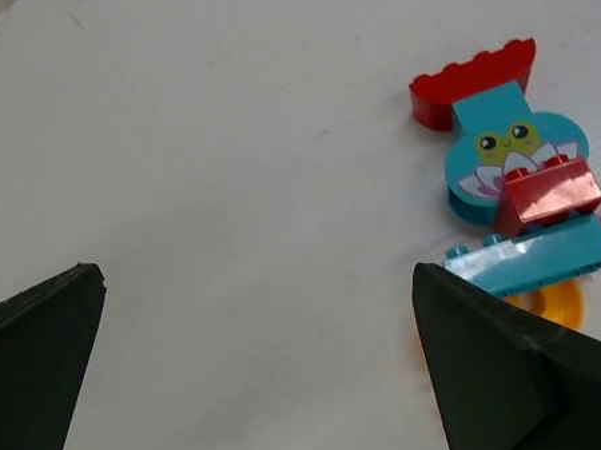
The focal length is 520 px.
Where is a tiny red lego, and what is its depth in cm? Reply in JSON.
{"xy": [558, 191], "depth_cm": 20.1}
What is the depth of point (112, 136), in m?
0.356
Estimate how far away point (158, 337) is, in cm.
30.2
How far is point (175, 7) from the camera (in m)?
0.373
